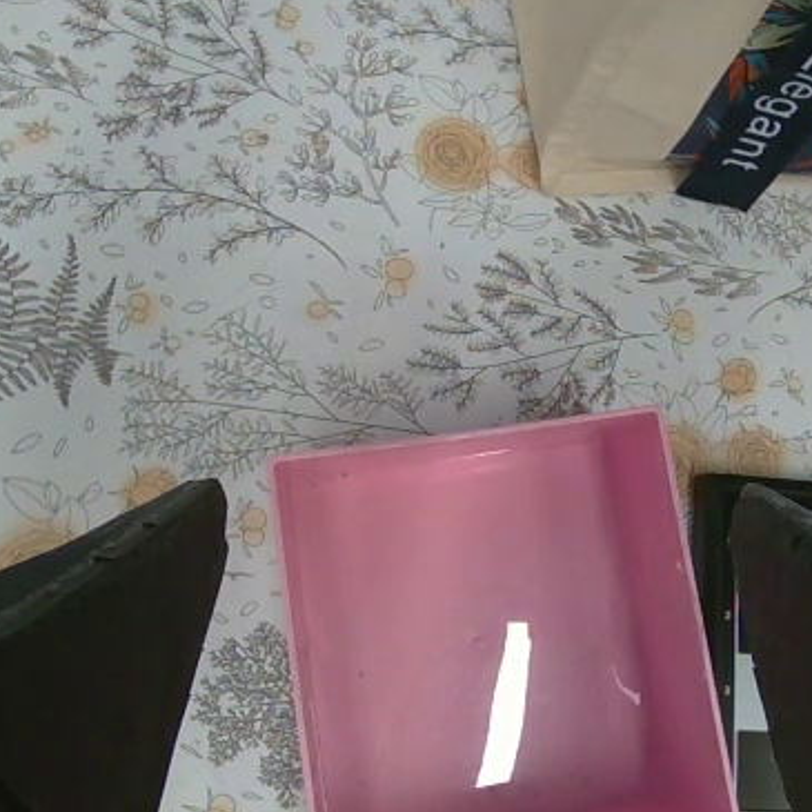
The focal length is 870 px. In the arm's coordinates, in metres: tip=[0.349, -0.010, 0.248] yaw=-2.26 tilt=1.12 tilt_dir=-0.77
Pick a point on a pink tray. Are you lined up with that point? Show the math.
Pink tray: at (512, 730)
Spot straight below the gripper: (392, 566)
Gap right in the picture ≈ 0.053 m
Gap up in the picture ≈ -0.068 m
Picture right, in the arm's axes = (cos(yaw), sin(yaw)) = (cos(-2.26), sin(-2.26)) = (-0.636, -0.772)
Picture up, in the arm's axes = (-sin(yaw), cos(yaw)) = (0.772, -0.636)
Move = gap right × picture right + gap up × picture up = 0.053 × (-0.636, -0.772) + (-0.068) × (0.772, -0.636) = (-0.086, 0.002) m
Goal = tip + move = (0.349, -0.010) + (-0.086, 0.002) = (0.263, -0.008) m
Length of the move = √((-0.086)² + 0.002²) = 0.086 m
Lined up (within 0.02 m)? 0.086 ≥ 0.02, so no
